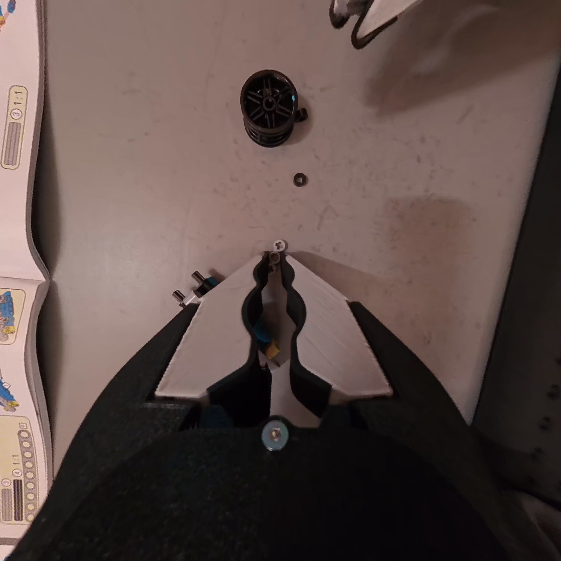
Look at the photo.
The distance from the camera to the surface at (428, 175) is 15.3 centimeters.
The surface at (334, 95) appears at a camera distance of 14.5 centimeters.
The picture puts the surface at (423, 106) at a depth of 14.8 centimeters.
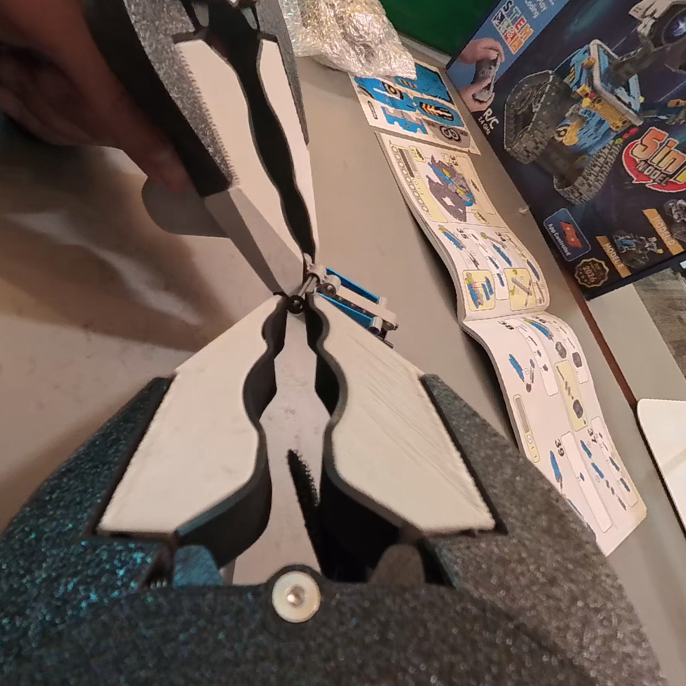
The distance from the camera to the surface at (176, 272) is 19.5 centimeters.
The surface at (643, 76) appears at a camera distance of 37.5 centimeters.
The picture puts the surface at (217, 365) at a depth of 9.6 centimeters.
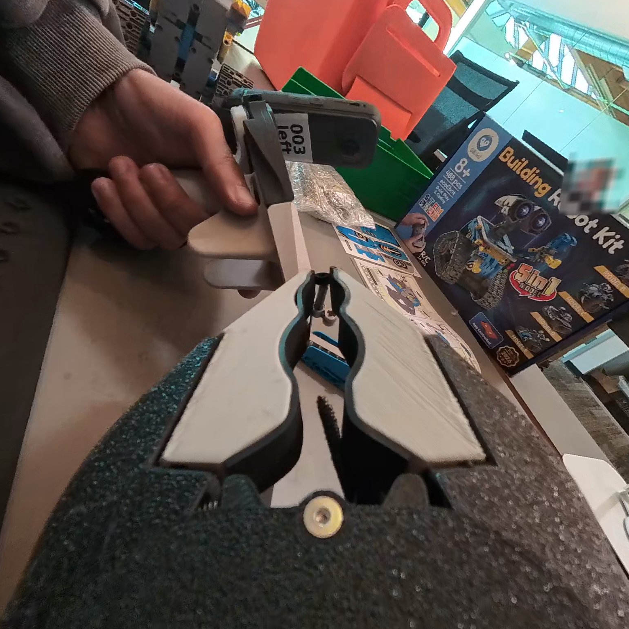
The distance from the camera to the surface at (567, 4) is 342.8 centimeters.
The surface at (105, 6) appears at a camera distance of 18.3 centimeters.
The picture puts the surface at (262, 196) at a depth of 16.9 centimeters.
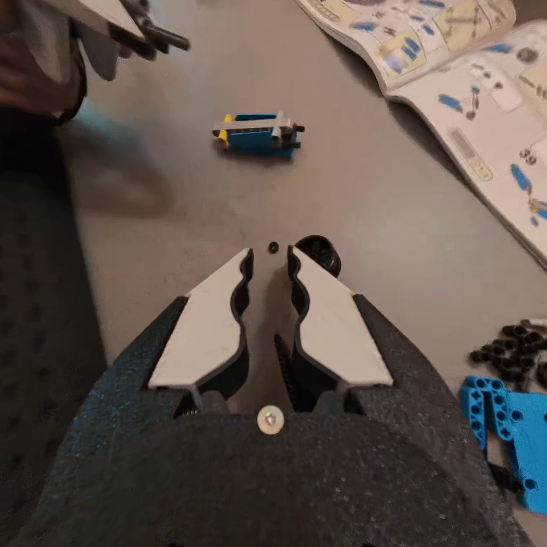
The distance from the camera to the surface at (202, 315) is 8.5 centimeters.
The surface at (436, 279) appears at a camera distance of 16.0 centimeters.
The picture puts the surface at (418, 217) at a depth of 17.2 centimeters.
